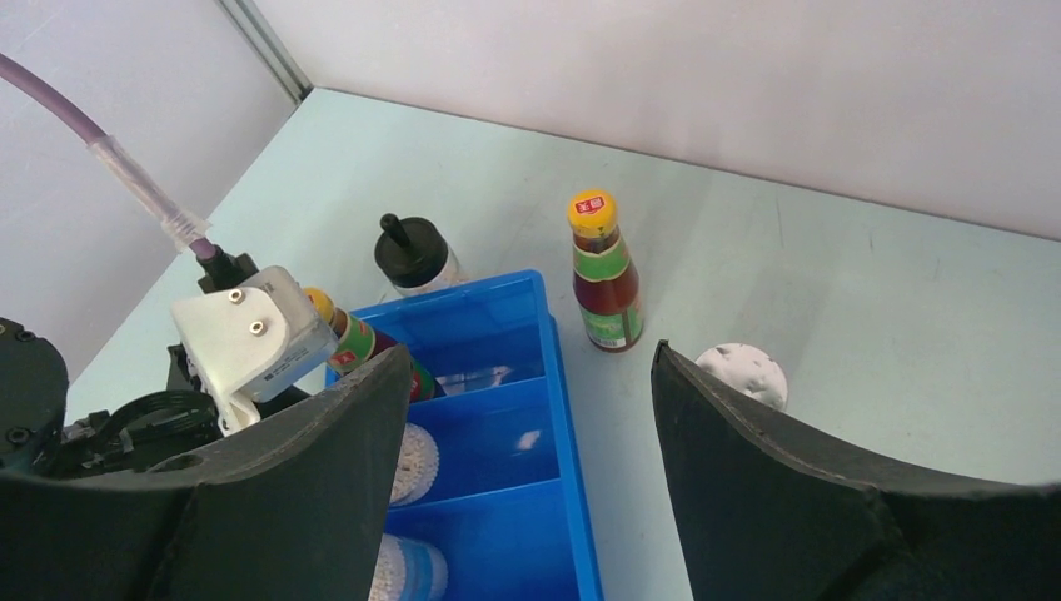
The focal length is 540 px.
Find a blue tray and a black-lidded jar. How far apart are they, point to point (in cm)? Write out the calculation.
Blue tray: pixel (502, 513), depth: about 45.1 cm
Black-lidded jar: pixel (418, 262), depth: about 46.9 cm
Difference across the image: about 22.4 cm
Depth difference = 46.9 - 45.1 = 1.8 cm
Distance = sqrt(difference across the image^2 + depth difference^2) = sqrt(22.4^2 + 1.8^2) = 22.5 cm
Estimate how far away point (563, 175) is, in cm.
62.1
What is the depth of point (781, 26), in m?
0.428
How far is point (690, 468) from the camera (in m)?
0.114
